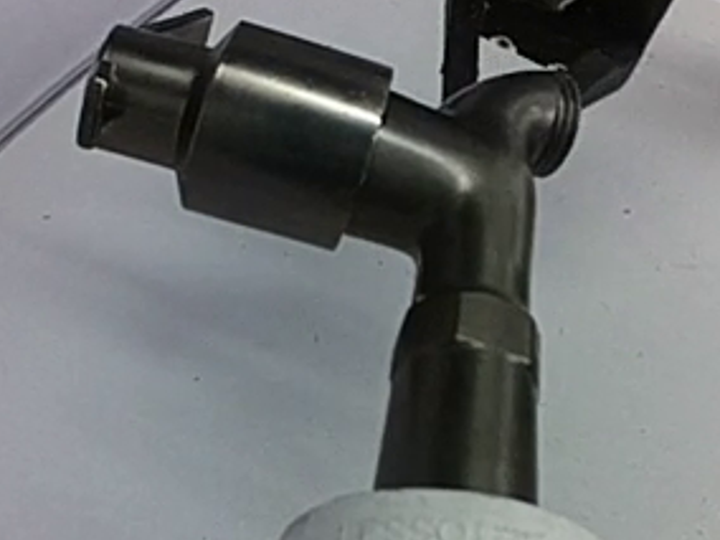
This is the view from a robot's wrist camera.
Operator: Depth to the spot at pixel x=26, y=437, please. Use cm. Return JSON.
Robot: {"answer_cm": 43.4}
Operator: Depth to the spot at pixel x=262, y=346, please. Use cm. Return JSON.
Robot: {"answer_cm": 46.0}
Operator: Depth to the spot at pixel x=472, y=447, please. Use cm. Return JSON.
Robot: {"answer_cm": 9.2}
Operator: Depth to the spot at pixel x=564, y=439, please. Use cm. Return JSON.
Robot: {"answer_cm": 39.8}
Operator: Depth to the spot at pixel x=176, y=520, please. Use cm. Return JSON.
Robot: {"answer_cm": 39.0}
Operator: Depth to the spot at pixel x=24, y=115, please. Use cm. Return JSON.
Robot: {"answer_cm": 67.2}
Operator: Looking at this photo, what's the depth of the spot at pixel x=630, y=368 in cm? Return JSON.
Robot: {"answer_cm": 42.3}
